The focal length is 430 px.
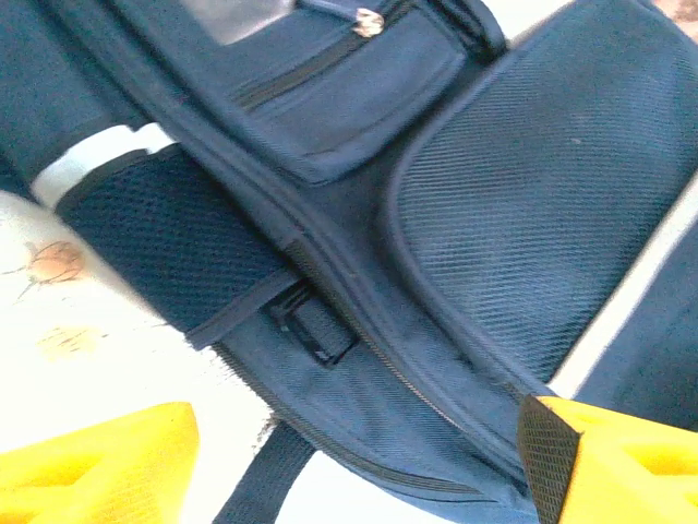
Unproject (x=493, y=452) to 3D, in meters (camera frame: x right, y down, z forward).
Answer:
(0.060, 0.081, 0.180)

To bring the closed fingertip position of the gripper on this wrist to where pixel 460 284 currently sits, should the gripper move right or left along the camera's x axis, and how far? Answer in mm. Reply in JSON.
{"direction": "right", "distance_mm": 38}

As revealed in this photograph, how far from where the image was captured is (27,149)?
0.501 feet

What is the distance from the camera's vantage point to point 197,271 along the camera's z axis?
0.159 m

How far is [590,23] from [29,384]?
0.994 feet

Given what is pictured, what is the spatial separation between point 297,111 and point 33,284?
127 millimetres

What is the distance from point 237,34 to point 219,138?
4.9 centimetres

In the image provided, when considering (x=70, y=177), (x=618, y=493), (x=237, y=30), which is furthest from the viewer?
(x=237, y=30)

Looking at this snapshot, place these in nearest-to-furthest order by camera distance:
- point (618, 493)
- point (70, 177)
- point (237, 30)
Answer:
point (618, 493)
point (70, 177)
point (237, 30)

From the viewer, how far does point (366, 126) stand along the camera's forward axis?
0.603 ft

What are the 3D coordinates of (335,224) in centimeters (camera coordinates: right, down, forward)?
(-0.7, -1.6, 17.4)

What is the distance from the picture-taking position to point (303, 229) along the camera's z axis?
0.167m

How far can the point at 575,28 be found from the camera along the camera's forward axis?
0.212 m

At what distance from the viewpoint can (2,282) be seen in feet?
0.538

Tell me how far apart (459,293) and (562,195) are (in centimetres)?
6.6

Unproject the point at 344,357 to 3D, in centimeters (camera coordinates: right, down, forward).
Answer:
(-0.4, 4.0, 17.9)

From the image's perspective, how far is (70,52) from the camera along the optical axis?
0.528ft

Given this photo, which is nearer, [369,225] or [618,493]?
[618,493]

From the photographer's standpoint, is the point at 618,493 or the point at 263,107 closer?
the point at 618,493

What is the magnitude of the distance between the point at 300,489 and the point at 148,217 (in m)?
0.145

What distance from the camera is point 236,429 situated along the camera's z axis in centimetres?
19.6

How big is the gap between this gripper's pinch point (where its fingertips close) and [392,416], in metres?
0.091

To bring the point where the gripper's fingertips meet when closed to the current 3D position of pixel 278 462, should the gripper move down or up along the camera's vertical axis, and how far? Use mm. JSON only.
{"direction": "down", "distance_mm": 59}

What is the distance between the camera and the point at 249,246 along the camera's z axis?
0.171 m

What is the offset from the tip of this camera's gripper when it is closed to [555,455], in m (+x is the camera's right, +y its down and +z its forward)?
(0.036, 0.001, -0.016)

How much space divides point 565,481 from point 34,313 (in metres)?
0.189
